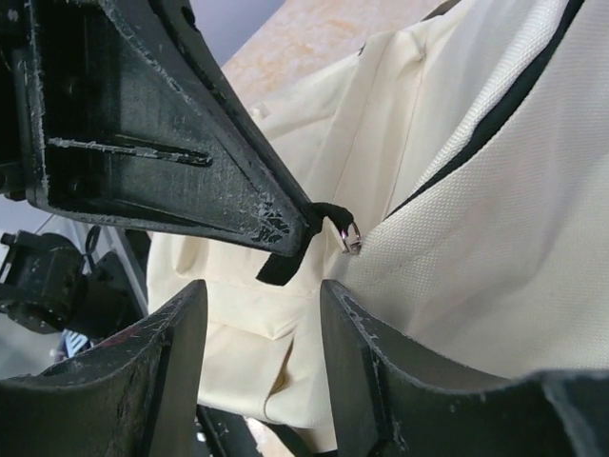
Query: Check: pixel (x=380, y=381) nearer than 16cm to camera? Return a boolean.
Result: True
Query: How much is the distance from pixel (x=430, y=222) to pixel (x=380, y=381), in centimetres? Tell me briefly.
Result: About 6cm.
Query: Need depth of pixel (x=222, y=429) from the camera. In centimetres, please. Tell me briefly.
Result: 35cm.
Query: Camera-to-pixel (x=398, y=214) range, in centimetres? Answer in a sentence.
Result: Pixel (x=398, y=214) sits about 12cm away.
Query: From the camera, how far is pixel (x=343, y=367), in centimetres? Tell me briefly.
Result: Around 10cm.
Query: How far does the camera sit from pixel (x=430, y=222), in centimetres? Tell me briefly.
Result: Close to 12cm.
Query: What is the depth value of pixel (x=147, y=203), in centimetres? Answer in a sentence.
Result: It's 13cm away.
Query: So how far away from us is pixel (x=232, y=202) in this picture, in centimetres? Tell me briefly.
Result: Somewhere near 12cm.
